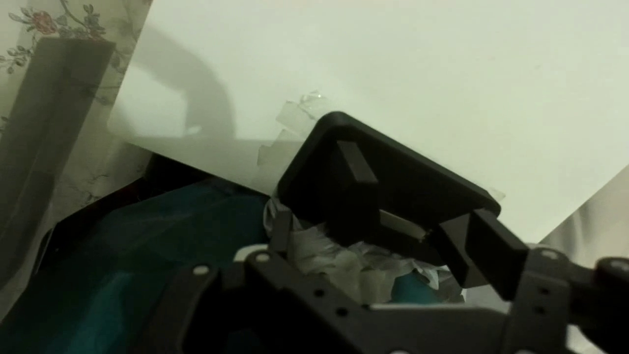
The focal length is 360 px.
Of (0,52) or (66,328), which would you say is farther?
(0,52)

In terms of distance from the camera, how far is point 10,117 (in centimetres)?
27.2

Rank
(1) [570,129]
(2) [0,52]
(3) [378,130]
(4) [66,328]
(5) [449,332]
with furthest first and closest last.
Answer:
(2) [0,52] > (1) [570,129] > (3) [378,130] > (4) [66,328] > (5) [449,332]

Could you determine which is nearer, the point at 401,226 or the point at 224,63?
the point at 224,63

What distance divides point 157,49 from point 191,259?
0.096 metres

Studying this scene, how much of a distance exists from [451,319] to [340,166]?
9.4 centimetres

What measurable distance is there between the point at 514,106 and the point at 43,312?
264 mm

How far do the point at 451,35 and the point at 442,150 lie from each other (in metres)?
0.066

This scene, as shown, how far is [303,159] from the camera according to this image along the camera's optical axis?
0.610 feet

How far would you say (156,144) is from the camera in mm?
174

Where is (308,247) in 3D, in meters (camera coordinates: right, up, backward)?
(-0.004, -0.033, -0.175)

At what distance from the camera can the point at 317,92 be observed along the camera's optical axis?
178 mm

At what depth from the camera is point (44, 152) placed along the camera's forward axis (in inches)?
11.31

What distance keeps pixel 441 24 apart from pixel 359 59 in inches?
1.65

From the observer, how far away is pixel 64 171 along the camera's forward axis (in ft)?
0.973

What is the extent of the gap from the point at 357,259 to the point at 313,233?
0.092 ft

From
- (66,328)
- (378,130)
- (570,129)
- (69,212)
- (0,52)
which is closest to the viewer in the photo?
(66,328)

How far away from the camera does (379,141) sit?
19.0cm

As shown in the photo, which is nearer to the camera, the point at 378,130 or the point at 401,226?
the point at 378,130

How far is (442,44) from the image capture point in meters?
0.177

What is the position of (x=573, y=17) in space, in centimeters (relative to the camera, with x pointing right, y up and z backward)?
(13.0, 8.2, -18.3)

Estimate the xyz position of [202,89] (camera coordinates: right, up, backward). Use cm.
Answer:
(-5.2, 4.1, -16.5)

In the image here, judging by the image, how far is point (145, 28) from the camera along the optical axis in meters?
0.146
